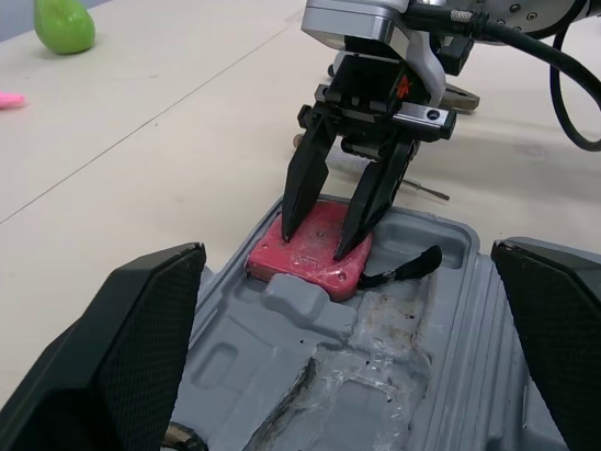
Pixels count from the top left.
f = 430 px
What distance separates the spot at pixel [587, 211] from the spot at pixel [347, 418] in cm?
19.8
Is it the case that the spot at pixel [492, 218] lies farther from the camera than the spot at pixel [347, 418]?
yep
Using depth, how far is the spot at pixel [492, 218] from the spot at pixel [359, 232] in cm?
9.0
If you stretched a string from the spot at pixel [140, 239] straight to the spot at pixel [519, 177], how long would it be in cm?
25.1
